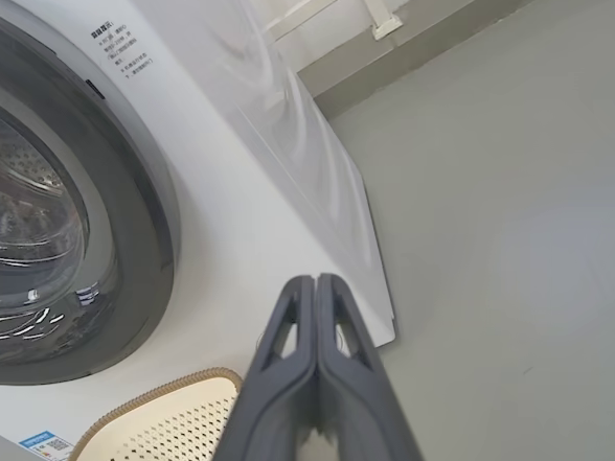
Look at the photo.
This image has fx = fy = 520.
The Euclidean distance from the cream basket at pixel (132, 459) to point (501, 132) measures 73.6 cm.
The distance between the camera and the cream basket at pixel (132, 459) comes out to 67.2 cm.
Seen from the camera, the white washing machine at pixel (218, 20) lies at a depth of 54.2 cm.
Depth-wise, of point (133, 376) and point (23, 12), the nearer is point (23, 12).
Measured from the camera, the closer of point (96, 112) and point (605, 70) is point (96, 112).
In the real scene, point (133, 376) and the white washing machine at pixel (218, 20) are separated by 43.9 cm, point to point.
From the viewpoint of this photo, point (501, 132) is 85.3 cm away.
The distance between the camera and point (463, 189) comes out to 80.0 cm.
